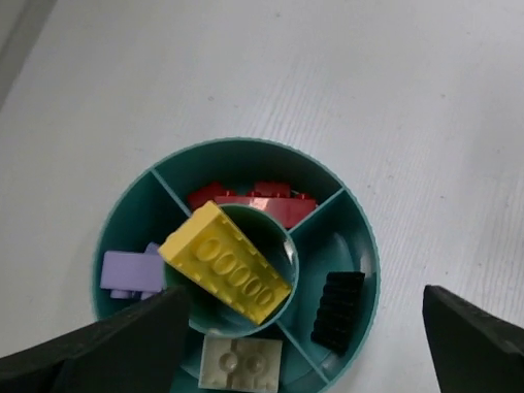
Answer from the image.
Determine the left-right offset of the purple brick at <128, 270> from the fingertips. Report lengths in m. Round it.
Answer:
Just about 0.09 meters to the left.
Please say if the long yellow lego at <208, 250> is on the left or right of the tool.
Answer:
Confirmed: left.
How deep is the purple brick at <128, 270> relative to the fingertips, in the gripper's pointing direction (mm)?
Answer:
Roughly 41 millimeters ahead of the tips.
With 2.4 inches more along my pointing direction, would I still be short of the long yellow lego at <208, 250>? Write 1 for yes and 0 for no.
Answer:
0
